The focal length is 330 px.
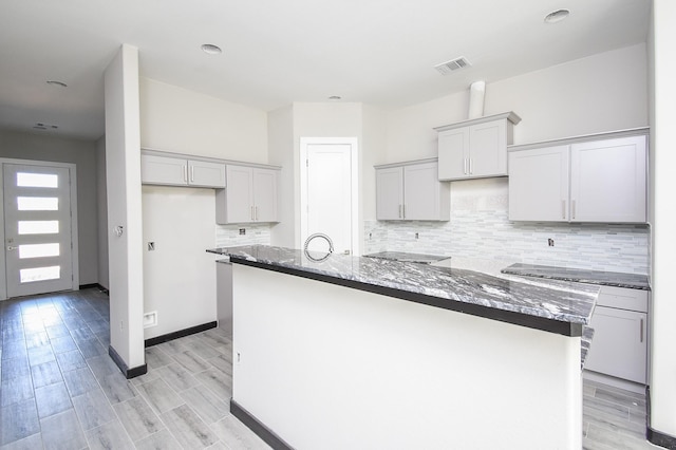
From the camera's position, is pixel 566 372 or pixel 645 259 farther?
pixel 645 259

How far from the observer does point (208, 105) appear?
13.8ft

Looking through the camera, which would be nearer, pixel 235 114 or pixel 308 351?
pixel 308 351

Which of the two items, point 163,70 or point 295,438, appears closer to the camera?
point 295,438

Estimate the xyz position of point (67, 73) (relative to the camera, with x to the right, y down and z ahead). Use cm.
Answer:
(-280, -157, 346)

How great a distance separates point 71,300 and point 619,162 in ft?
24.9

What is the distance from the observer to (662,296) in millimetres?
2049

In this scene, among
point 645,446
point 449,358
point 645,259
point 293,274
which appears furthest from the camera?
point 645,259

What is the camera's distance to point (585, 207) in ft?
9.80

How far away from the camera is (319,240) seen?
4.47m

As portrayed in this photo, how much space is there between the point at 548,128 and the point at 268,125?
3467 millimetres

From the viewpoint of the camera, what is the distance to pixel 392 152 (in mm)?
4797

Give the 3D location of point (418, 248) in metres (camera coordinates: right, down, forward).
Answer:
(1.09, 0.32, 4.51)

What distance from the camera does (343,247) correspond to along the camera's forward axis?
4.42m

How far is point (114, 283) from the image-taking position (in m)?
3.34

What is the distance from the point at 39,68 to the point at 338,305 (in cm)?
394

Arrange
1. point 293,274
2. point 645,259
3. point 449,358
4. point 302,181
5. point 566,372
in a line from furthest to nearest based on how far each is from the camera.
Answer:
point 302,181, point 645,259, point 293,274, point 449,358, point 566,372

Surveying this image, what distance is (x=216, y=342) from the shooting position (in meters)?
3.82

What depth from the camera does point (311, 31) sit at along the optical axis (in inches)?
108

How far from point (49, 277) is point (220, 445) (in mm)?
6082

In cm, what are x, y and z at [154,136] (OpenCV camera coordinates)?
(-204, -98, 373)

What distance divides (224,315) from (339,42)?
3340 millimetres

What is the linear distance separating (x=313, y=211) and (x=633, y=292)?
3278mm
